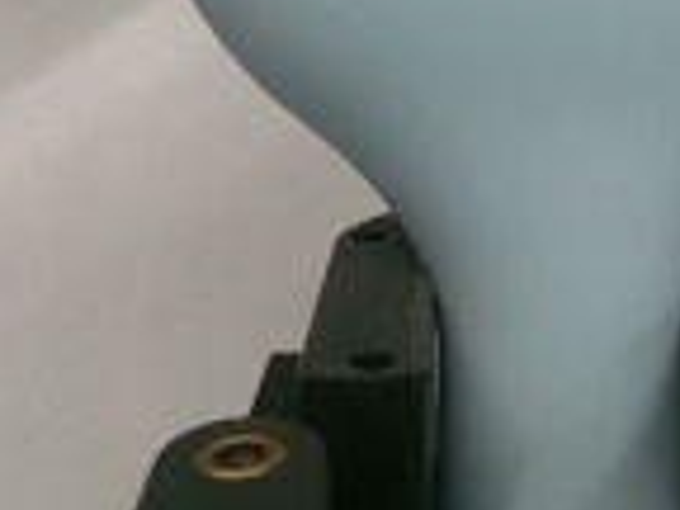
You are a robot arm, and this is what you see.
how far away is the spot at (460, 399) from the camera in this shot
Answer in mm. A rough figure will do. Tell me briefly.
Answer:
It's 92 mm away.
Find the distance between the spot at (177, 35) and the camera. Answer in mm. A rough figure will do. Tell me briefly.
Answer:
Roughly 258 mm from the viewpoint.
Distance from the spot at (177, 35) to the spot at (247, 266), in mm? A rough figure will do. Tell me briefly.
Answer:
Just about 73 mm.
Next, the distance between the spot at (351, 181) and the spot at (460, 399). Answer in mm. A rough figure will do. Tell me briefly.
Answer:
It's about 136 mm.
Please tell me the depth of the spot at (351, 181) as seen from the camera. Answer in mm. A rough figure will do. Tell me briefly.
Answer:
The camera is 226 mm from the spot at (351, 181).
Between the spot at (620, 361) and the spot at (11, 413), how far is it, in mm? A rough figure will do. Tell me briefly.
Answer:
Around 135 mm.
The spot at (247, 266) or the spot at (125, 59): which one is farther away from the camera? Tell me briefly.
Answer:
The spot at (125, 59) is the more distant one.
